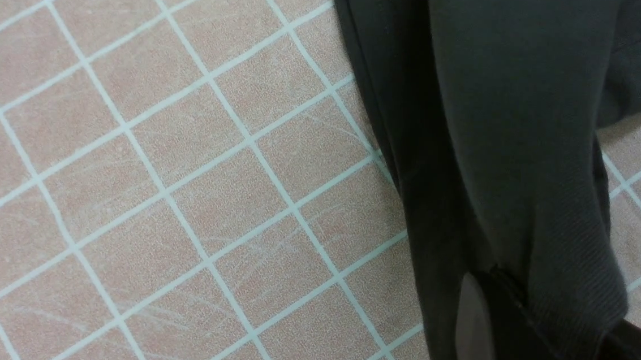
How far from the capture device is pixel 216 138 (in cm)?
25.4

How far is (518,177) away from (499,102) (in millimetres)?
28

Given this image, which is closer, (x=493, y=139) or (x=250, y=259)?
(x=493, y=139)

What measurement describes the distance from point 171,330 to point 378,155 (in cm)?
13.0

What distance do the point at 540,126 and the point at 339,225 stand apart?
126 mm

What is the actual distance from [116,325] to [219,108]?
115mm

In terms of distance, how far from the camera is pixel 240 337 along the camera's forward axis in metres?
0.239

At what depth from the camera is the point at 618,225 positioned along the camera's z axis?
254 millimetres

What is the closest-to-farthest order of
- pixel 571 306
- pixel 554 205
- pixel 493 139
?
1. pixel 571 306
2. pixel 554 205
3. pixel 493 139

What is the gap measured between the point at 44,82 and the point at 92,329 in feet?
0.411

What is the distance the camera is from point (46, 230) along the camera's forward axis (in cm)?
24.4

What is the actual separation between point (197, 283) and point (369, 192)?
9.4 cm

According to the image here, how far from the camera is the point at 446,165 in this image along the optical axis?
24.2 centimetres

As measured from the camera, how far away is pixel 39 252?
0.795 feet

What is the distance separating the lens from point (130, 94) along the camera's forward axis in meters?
0.257

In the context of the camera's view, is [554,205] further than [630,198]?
No

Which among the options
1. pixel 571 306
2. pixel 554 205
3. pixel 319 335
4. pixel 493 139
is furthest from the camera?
pixel 319 335

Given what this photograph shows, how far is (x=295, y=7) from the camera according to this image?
268mm

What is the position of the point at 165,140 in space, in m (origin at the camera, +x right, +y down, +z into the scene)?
(-0.077, -0.020, 0.254)

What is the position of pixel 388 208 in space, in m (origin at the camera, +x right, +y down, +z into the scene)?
(0.033, 0.014, 0.251)

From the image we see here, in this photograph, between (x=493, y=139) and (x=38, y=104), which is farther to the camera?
(x=38, y=104)

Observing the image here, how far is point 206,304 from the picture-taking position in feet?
0.790

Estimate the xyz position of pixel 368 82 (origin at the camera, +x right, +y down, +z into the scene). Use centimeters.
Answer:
(2.4, -4.9, 25.9)
